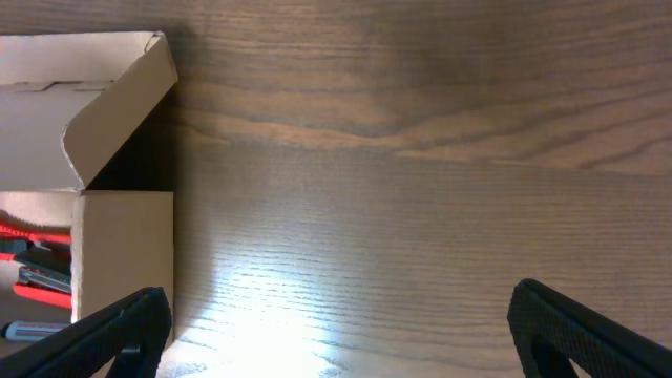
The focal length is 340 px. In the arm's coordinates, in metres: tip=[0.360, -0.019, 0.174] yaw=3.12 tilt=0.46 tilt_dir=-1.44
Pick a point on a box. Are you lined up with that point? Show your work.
Box: pixel (85, 82)
Spot straight below the gripper: (351, 236)
Gap right in the image ≈ -0.236 m
Gap up in the image ≈ 0.135 m
Image right, in the arm's axes = (cos(yaw), sin(yaw)) = (cos(3.12), sin(3.12)) = (-1.000, 0.022)
Image up, in the arm's axes = (-sin(yaw), cos(yaw)) = (-0.022, -1.000)
Move = gap right × image right + gap up × image up = -0.236 × (-1.000, 0.022) + 0.135 × (-0.022, -1.000) = (0.233, -0.140) m
Target = tip + move = (0.360, -0.019) + (0.233, -0.140) = (0.593, -0.159) m
Length of the move = √(0.233² + (-0.140)²) = 0.272 m
Lined up (within 0.02 m)? 0.272 ≥ 0.02, so no
